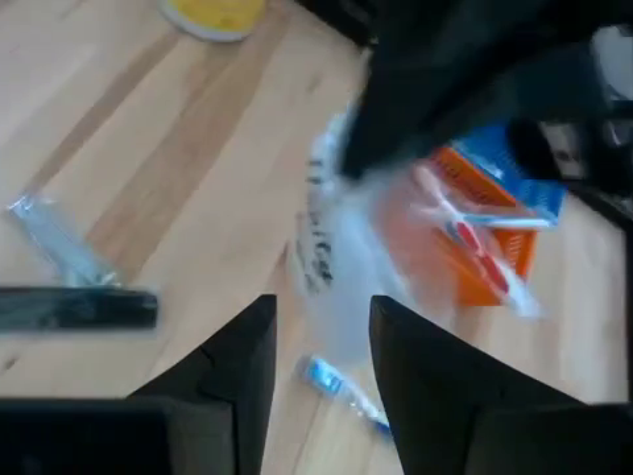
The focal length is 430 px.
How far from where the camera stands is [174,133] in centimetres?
35.3

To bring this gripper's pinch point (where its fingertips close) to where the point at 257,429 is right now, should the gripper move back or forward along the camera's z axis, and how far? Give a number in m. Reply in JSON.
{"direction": "back", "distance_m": 0.031}

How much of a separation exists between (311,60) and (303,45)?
19 mm

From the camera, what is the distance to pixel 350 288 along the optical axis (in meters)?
0.130

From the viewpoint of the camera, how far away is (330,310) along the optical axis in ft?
0.437

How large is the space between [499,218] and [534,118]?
28.2 centimetres

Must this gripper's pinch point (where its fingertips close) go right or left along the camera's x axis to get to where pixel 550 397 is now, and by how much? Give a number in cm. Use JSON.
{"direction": "right", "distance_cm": 3.1}

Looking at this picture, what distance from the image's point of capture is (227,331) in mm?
81

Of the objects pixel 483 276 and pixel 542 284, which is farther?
pixel 542 284

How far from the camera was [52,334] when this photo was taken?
261 millimetres

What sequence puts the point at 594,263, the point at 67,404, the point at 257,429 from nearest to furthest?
the point at 67,404 → the point at 257,429 → the point at 594,263

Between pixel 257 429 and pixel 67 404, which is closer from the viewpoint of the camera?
pixel 67 404

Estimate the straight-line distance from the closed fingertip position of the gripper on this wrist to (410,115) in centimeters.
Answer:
6.3

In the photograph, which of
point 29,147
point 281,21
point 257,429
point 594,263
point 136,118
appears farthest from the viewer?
point 594,263

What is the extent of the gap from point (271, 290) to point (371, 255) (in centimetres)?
22.0

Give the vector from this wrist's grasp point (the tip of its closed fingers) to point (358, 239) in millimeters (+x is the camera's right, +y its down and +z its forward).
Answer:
(10, -18, 21)

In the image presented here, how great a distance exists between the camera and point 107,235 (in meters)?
0.299

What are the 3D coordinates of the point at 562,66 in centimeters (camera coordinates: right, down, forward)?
(7.2, -5.0, 13.1)

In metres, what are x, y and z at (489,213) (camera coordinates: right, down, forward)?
(0.159, -0.023, 0.410)

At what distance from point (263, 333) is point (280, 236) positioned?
282 mm

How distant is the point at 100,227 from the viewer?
0.982ft

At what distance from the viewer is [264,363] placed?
8.0cm

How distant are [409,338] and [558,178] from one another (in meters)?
0.157

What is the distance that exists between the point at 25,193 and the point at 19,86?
0.299 ft

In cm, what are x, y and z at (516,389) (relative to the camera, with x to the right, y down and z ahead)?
(2.8, 2.2, 6.4)

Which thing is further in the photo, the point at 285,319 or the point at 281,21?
the point at 281,21

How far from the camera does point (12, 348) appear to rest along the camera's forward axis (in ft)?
0.817
